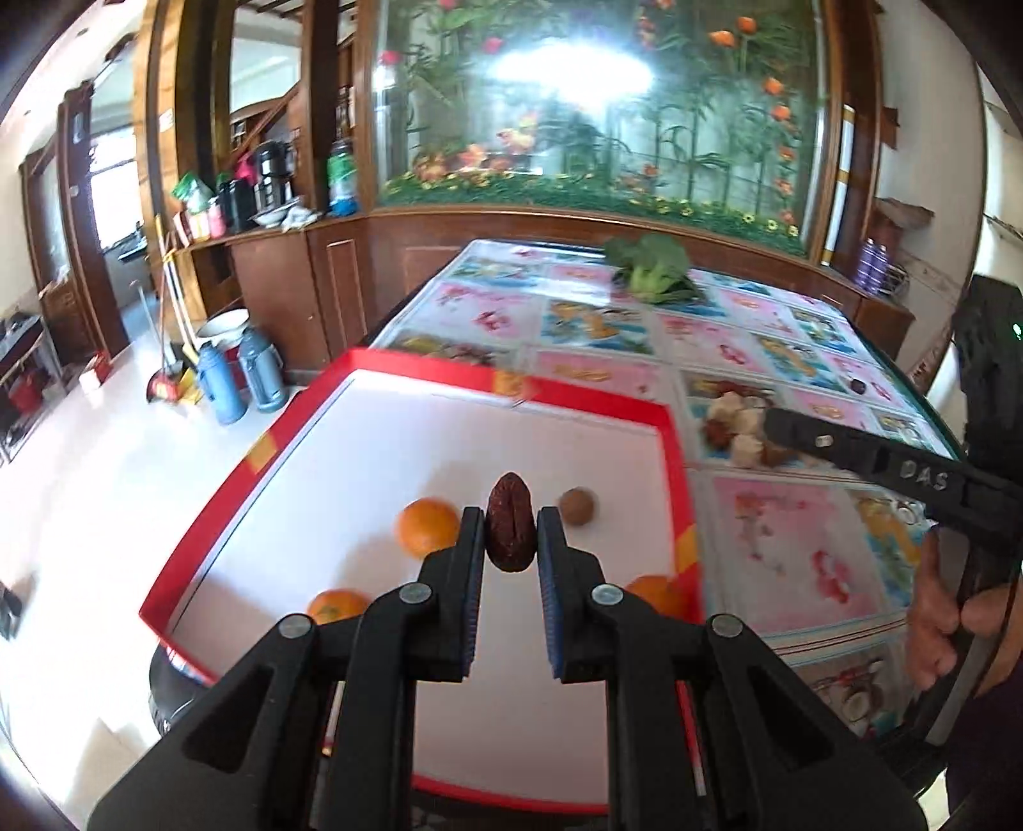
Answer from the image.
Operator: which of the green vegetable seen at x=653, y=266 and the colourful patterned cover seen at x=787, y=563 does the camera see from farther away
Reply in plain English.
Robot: Comparing the colourful patterned cover seen at x=787, y=563 and the green vegetable seen at x=653, y=266, the more distant object is the green vegetable.
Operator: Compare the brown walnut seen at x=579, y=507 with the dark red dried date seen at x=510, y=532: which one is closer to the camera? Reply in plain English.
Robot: Of the brown walnut seen at x=579, y=507 and the dark red dried date seen at x=510, y=532, the shallower in depth is the dark red dried date.
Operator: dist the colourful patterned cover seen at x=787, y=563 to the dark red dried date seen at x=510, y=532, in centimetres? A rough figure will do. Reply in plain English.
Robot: Going straight from the colourful patterned cover seen at x=787, y=563 to the dark red dried date seen at x=510, y=532 covers 20 centimetres.
